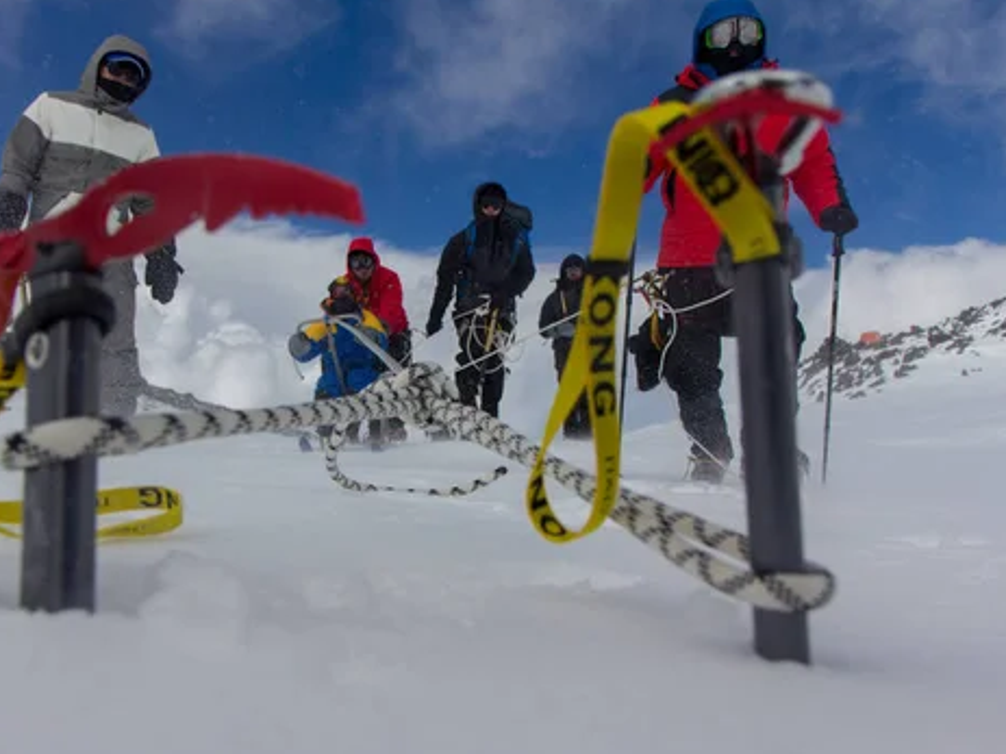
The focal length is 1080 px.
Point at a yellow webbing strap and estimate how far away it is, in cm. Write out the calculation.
Pixel: (613, 268)
Edge pixels: (544, 533), (692, 111)
Size in the image = sqrt((692 - 544)^2 + (533 - 111)^2) = 447 px
Real size ≈ 25.3 cm
Distance from the camera = focal length * real size / size in the image = 1080 * 25.3 / 447 = 61.1 cm
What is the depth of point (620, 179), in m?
0.604
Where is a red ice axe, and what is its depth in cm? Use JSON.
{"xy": [142, 233], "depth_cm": 59.6}
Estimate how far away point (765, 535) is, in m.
0.592
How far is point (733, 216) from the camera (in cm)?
58.3
